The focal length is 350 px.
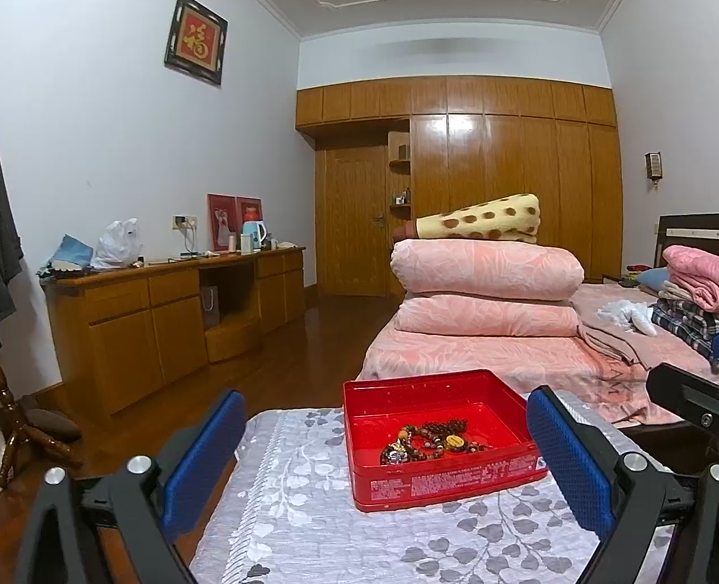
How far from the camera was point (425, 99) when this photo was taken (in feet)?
10.591

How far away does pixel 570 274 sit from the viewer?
38.73 inches

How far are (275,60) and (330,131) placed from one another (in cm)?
112.0

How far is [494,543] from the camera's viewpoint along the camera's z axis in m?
0.266

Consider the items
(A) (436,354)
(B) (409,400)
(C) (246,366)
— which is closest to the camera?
(B) (409,400)

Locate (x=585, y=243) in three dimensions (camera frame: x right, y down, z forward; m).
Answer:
(2.291, -0.502, 3.015)

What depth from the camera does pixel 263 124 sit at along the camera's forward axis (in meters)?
3.055

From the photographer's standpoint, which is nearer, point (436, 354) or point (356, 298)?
point (436, 354)

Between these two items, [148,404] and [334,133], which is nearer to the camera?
[148,404]

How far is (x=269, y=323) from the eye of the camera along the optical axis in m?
2.559

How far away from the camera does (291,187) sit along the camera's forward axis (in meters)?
3.711

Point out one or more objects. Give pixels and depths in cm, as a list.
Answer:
- table (329, 555): 26.9 cm
- wooden sideboard (170, 312): 160.4 cm
- spotted yellow blanket (478, 220): 111.0 cm

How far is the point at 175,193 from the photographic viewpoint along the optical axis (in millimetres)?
2115

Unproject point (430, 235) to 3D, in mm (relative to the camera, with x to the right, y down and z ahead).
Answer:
(239, -191, 1159)

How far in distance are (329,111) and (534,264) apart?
329.7 centimetres

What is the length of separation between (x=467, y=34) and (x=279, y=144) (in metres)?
2.445

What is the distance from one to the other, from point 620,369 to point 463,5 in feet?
12.548

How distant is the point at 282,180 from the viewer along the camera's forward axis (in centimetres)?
351.9
